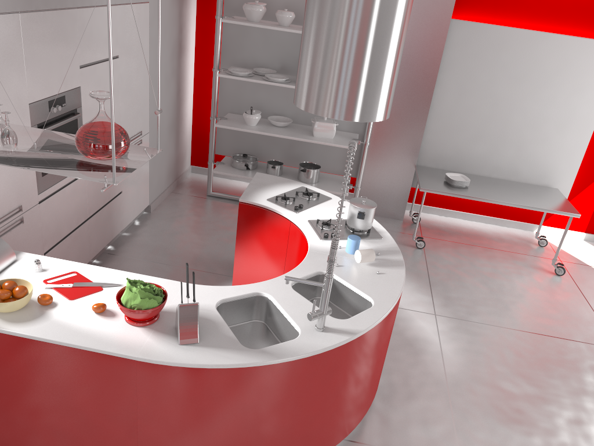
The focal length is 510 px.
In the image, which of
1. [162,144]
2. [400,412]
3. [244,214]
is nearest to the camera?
[400,412]

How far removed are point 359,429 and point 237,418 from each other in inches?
41.5

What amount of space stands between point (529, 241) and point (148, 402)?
4.96 m

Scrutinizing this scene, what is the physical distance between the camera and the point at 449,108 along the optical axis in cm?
546

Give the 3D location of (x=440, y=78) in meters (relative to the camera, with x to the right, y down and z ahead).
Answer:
(1.49, -1.50, 5.34)

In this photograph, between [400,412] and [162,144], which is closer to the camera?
[400,412]

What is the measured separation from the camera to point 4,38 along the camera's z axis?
9.12ft

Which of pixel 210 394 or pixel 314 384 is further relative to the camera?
pixel 314 384

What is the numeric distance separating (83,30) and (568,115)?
4.63 metres

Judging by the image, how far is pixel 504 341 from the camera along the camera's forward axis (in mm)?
4108

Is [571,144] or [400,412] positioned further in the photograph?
[571,144]

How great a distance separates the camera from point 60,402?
7.76 feet

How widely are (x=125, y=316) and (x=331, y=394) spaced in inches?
42.4

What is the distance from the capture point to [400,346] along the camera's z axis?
12.7 ft

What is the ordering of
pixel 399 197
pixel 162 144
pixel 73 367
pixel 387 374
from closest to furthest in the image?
1. pixel 73 367
2. pixel 387 374
3. pixel 162 144
4. pixel 399 197

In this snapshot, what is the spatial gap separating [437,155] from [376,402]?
320 cm

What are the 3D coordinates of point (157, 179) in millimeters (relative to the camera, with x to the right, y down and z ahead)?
(-1472, -462, 5426)

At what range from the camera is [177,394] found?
2.26 meters

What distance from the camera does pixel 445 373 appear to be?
3.67 metres

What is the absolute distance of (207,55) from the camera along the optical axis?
232 inches

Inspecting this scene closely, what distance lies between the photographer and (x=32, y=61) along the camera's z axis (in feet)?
10.00

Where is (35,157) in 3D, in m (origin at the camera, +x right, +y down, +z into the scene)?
(-1.05, -0.26, 2.06)

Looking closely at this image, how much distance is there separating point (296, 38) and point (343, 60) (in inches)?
103
